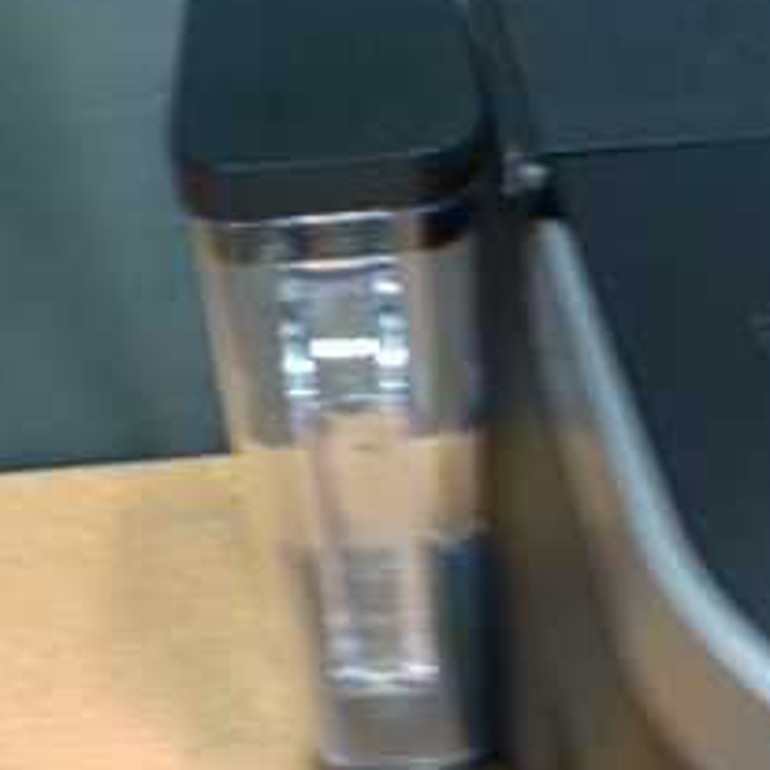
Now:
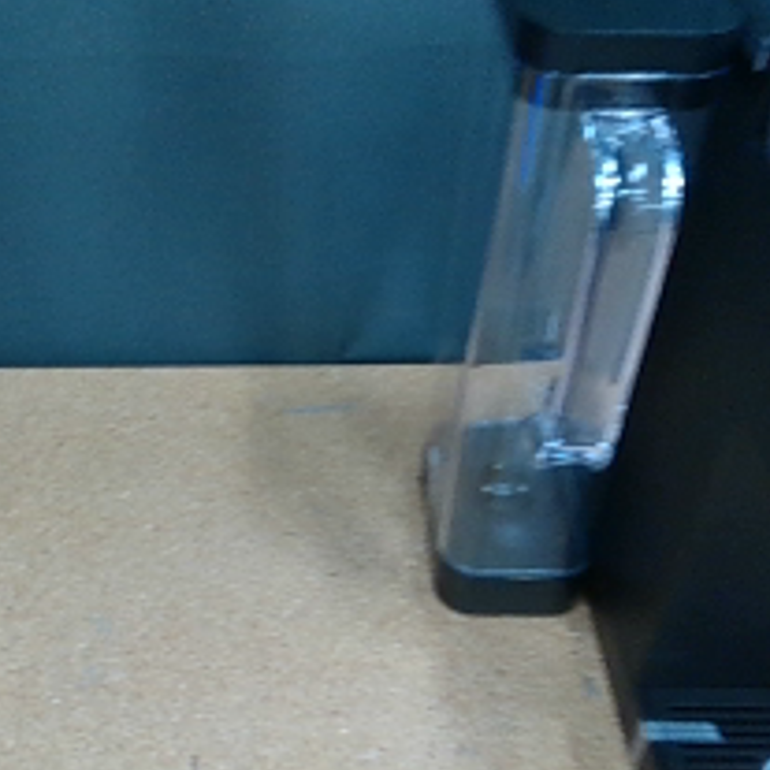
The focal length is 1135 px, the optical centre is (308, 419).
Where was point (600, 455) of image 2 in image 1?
[423, 678]
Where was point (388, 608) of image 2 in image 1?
out of view
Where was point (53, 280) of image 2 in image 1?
out of view
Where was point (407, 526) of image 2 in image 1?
[283, 670]
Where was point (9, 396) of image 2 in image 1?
out of view
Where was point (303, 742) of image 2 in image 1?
out of view
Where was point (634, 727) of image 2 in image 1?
out of view
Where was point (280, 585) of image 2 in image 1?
[121, 769]
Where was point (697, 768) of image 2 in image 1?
out of view
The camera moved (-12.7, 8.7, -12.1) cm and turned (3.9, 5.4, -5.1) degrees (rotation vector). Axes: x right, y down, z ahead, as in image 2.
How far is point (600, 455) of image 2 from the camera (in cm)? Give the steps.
Same point in image 1: (423, 678)
Lens distortion: small
Without the rotation = (423, 678) rotated by (-3.9, -5.4, 5.1) degrees = (290, 764)
Shift in x = 290 - 600 = -310 px
Pixels from centre = 290 - 308 = -18 px
Depth = (focal length * move right - pixels from centre * move ahead) / shift = (1135 * (-12.7) - (-18) * (-12.1)) / (-310) = (-14414.5 - 217.8) / (-310) = -14632.3 / (-310) = 47.2 cm
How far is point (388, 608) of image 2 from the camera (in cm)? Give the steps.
Same point in image 1: out of view, so can't triangulate
Estimated depth: about 58.6 cm
